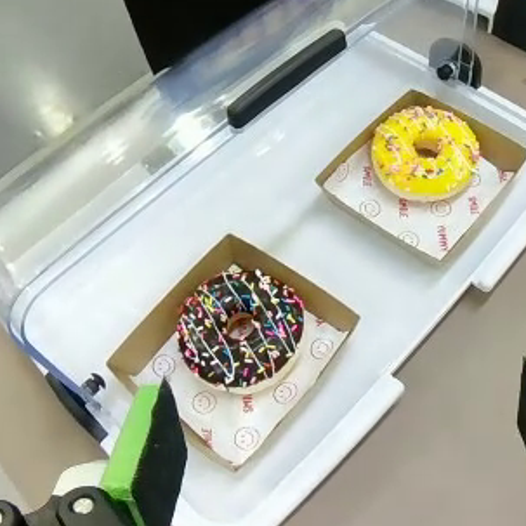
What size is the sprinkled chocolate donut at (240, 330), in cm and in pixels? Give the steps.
Real size: about 8.9 cm
Edges: (196, 372), (283, 285)
Size in pixels = sqrt((283 - 196)^2 + (372 - 285)^2) = 123 px
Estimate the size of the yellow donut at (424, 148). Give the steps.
Real size: about 9.3 cm
Edges: (372, 153), (479, 153)
Size in pixels = 479 - 372 = 107 px
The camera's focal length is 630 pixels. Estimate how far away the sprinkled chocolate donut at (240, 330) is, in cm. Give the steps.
Depth = focal length * real size / size in pixels = 630 * 8.9 / 123 = 45.6 cm
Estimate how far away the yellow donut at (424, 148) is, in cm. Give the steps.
Depth = focal length * real size / size in pixels = 630 * 9.3 / 107 = 54.8 cm
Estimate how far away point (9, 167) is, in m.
1.822
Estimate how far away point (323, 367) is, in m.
0.433
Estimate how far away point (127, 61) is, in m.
2.073
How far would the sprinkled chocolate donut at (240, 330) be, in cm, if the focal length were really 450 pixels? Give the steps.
Depth = focal length * real size / size in pixels = 450 * 8.9 / 123 = 32.6 cm
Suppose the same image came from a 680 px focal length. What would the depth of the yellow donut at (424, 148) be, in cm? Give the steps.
Depth = focal length * real size / size in pixels = 680 * 9.3 / 107 = 59.1 cm
